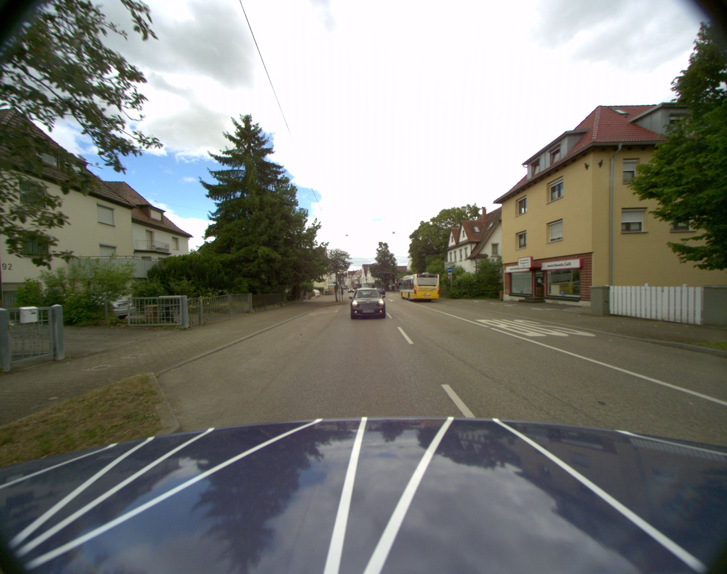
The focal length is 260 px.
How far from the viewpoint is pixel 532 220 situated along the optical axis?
64.7ft

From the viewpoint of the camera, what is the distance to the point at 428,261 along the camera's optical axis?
43.5 metres

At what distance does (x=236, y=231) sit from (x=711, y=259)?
23.6 meters

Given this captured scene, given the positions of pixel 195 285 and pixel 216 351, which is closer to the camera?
pixel 216 351

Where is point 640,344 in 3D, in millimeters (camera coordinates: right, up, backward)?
(7527, -1476, -6978)

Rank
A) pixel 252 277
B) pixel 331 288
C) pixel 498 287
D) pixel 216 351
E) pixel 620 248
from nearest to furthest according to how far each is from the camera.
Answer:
1. pixel 216 351
2. pixel 620 248
3. pixel 252 277
4. pixel 498 287
5. pixel 331 288

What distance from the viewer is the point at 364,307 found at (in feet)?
40.5

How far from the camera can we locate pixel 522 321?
11711 mm

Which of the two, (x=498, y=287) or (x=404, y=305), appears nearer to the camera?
(x=404, y=305)

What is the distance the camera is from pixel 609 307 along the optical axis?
11035 millimetres

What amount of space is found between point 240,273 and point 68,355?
14.0m

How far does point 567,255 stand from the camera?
53.8ft

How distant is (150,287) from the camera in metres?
15.6

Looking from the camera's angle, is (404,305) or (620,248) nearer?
(620,248)

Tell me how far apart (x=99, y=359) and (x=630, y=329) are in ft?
51.6

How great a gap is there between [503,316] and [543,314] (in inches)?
77.5

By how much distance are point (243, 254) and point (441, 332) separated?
632 inches

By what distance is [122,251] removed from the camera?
1888 centimetres

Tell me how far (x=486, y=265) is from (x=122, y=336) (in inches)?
1134

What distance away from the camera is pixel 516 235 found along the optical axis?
71.1 ft

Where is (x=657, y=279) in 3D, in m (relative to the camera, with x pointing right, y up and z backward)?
(16.82, 0.58, -14.66)

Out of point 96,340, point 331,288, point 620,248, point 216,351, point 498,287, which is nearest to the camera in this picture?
point 216,351

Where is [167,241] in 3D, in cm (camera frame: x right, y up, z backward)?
(-2221, 540, -2869)
